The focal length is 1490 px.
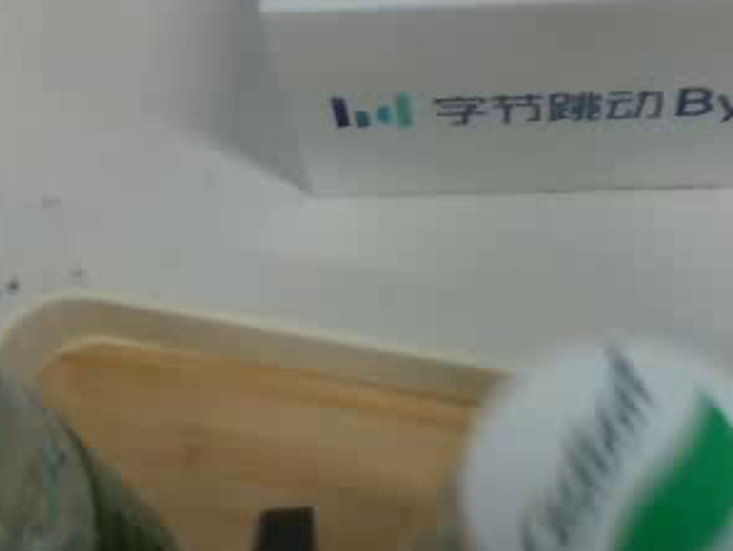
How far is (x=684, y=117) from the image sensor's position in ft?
1.122

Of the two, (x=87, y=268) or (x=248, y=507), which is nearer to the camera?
(x=248, y=507)

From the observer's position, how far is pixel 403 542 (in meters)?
0.337

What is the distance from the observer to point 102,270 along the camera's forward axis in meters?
0.378

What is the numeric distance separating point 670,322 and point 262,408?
0.100 metres

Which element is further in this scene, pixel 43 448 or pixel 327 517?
pixel 327 517

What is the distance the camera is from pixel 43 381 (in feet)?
1.190

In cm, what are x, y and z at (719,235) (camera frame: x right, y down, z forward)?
(8.6, -1.0, 36.4)

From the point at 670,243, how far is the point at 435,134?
6.4 centimetres

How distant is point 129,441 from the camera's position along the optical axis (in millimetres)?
355

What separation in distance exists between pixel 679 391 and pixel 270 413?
0.691ft

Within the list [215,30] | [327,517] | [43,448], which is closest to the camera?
[43,448]

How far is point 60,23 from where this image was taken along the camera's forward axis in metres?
0.410

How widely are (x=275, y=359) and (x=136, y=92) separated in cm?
9.0

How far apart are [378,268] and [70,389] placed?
8.1 centimetres

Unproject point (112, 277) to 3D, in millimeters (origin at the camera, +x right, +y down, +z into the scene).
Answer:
(-64, 1, 377)

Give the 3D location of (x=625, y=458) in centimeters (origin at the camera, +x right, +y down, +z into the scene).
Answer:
(2.5, 1.8, 14.5)

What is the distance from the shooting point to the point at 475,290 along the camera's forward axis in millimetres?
365

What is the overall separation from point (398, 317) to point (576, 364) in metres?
0.212

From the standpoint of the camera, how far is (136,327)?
358 mm

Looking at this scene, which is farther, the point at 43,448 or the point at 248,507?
the point at 248,507

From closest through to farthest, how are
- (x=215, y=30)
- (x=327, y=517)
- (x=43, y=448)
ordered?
1. (x=43, y=448)
2. (x=327, y=517)
3. (x=215, y=30)

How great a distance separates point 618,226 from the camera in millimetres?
369
